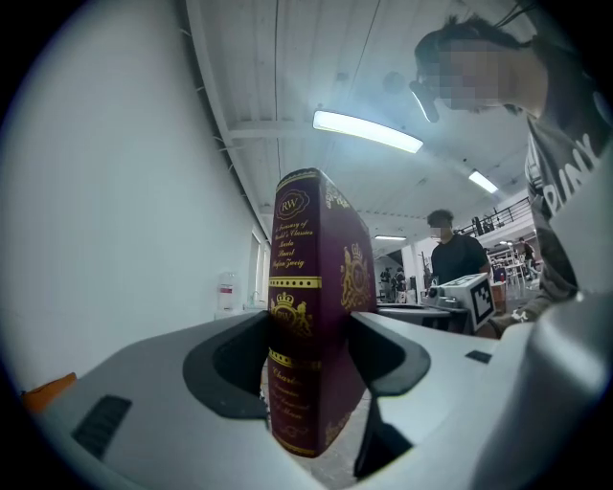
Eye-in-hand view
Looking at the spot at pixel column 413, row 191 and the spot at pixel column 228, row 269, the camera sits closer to the spot at pixel column 228, row 269.
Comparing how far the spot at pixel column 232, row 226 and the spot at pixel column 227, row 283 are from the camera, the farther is the spot at pixel column 232, row 226.
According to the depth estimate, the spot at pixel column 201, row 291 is 4.1 ft from the camera.
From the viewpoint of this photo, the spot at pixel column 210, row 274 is 4.7 ft away.
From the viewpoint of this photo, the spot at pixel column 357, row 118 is 3.2 ft away.
